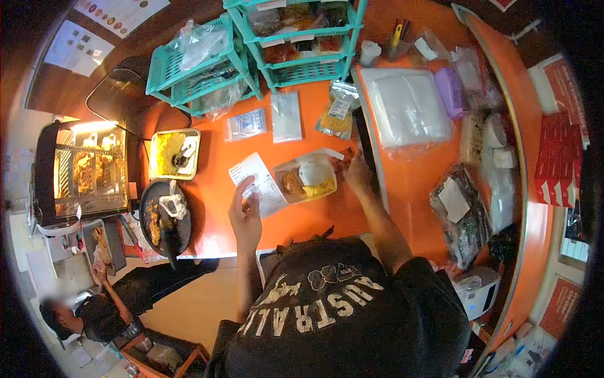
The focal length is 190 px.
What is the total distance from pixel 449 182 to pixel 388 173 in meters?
0.215

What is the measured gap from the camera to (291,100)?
66.8 cm

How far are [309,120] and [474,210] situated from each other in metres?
0.691

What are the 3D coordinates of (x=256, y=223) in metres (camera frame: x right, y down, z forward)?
(-0.091, 0.062, 0.392)

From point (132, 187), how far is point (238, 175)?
0.713 metres

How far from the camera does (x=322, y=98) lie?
2.160 ft

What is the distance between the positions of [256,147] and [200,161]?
25.5 centimetres

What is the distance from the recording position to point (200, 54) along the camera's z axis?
1.248 feet

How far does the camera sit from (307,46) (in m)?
0.510

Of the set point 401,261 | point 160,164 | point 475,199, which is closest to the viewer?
point 401,261

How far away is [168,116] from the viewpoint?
71.4 centimetres

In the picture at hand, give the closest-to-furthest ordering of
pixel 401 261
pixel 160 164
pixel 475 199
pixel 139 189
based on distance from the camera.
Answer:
pixel 401 261
pixel 475 199
pixel 160 164
pixel 139 189

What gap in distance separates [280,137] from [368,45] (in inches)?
18.07

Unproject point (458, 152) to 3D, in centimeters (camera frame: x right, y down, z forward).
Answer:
(56.8, -14.6, 50.8)

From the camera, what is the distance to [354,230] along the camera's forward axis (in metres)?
0.711

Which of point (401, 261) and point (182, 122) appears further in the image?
point (182, 122)

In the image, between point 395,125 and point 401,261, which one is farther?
point 395,125

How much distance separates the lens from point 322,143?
66.6cm

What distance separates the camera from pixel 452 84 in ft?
1.502

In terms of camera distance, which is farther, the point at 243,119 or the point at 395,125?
the point at 243,119

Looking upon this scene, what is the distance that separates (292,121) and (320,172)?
218 mm

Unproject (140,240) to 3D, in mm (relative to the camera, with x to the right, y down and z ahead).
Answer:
(-817, 242, 716)

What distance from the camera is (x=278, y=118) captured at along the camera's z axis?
677 millimetres
